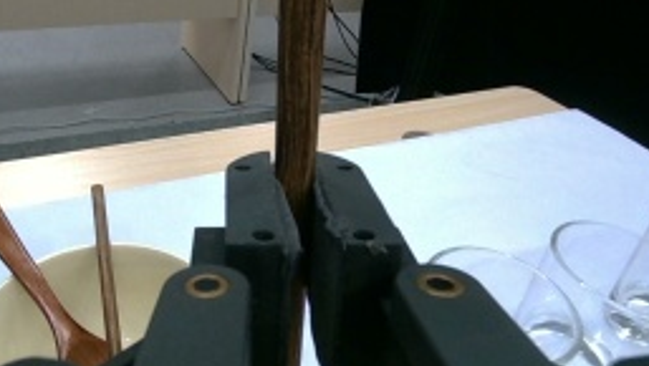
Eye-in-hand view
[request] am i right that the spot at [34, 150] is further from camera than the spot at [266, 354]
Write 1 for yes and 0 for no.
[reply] 1
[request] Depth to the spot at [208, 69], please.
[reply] about 2.13 metres
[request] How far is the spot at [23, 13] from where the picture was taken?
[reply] about 1.40 metres
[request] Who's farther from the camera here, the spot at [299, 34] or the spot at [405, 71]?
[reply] the spot at [405, 71]
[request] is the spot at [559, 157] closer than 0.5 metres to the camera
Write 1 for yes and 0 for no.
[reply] 0
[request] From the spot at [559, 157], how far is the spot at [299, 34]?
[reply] about 0.56 metres
